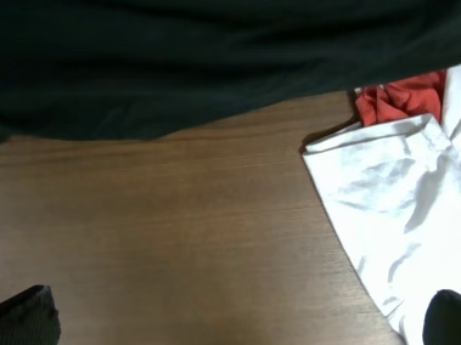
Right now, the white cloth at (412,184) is 11.0 in from the gripper tips.
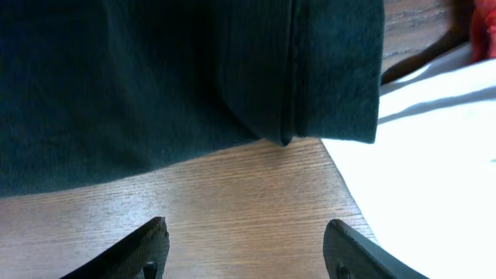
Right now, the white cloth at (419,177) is 2.9 in from the gripper tips.
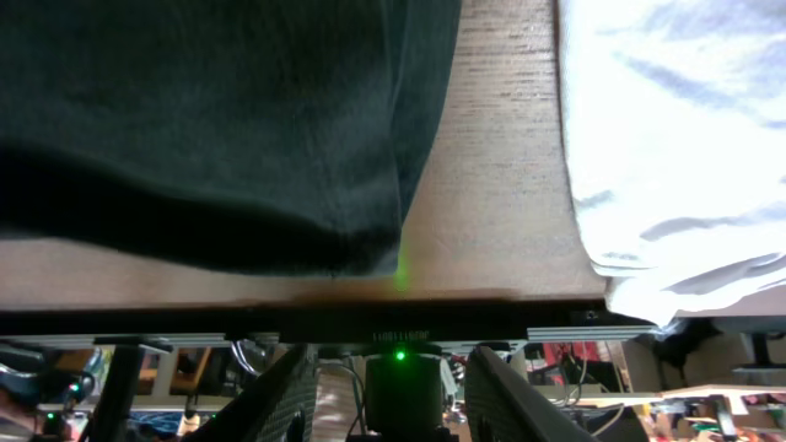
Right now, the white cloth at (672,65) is 3.8 in from the gripper tips.
